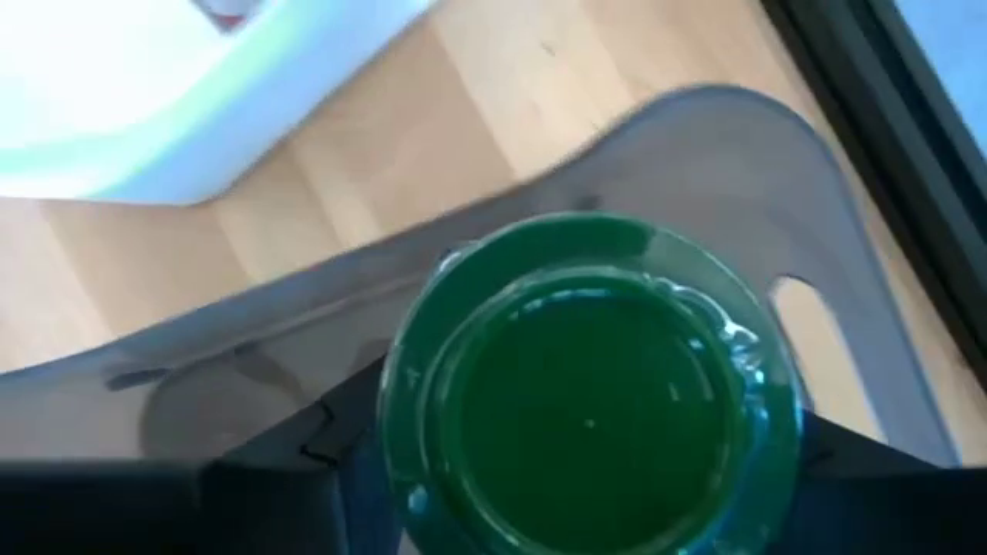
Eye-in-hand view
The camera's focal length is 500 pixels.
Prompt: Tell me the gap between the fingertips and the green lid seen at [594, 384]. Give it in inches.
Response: 2.0 inches

